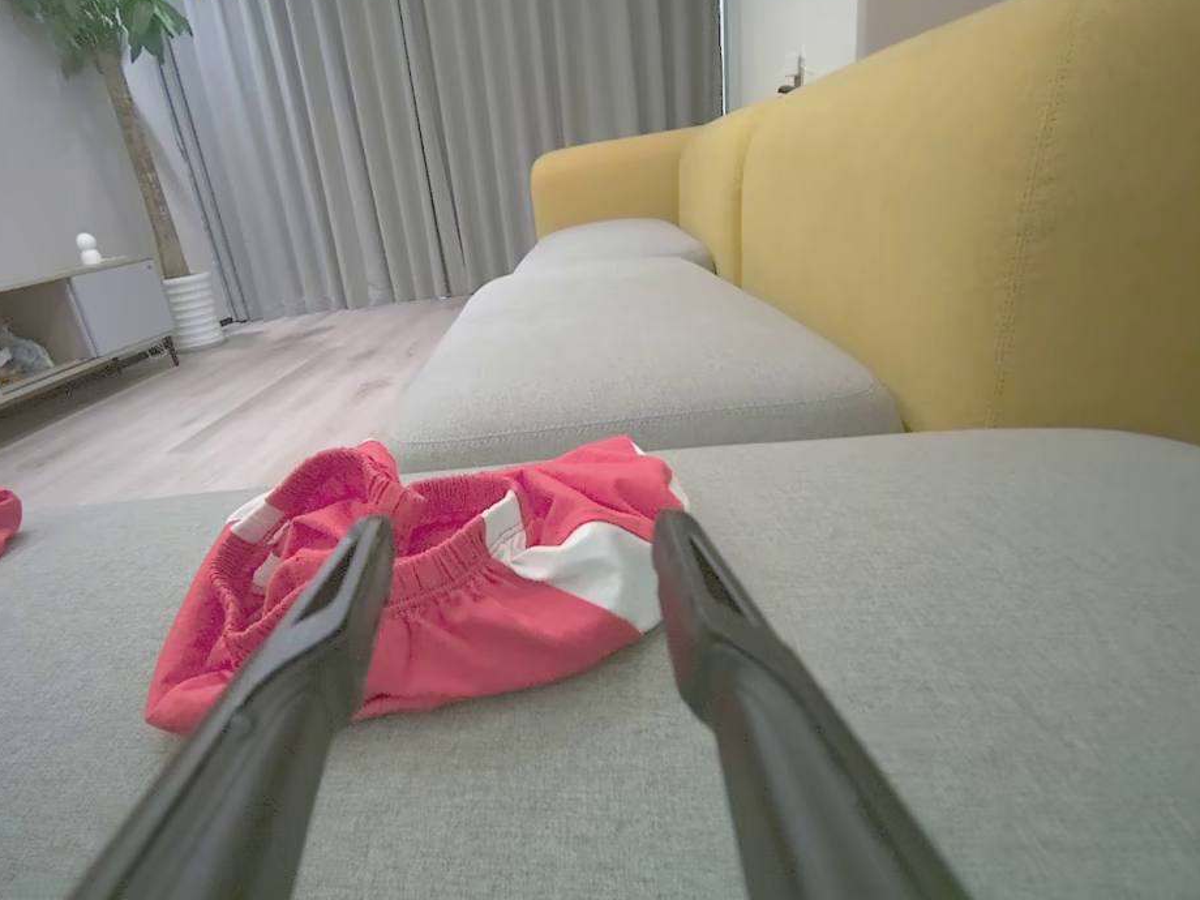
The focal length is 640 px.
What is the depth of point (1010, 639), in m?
0.245
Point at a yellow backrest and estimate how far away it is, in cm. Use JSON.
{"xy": [1044, 193], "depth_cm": 48.6}
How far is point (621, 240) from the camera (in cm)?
200.7
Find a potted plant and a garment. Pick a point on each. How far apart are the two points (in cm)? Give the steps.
Potted plant: at (99, 1), depth ~ 260.3 cm
Garment: at (522, 598), depth ~ 24.0 cm
Offset in the image plane ~ 270.4 cm
Depth offset = 260.3 - 24.0 = 236.3 cm
Distance = sqrt(offset in the image plane**2 + depth offset**2) = sqrt(270.4**2 + 236.3**2) = 359.1 cm
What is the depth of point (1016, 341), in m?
0.535
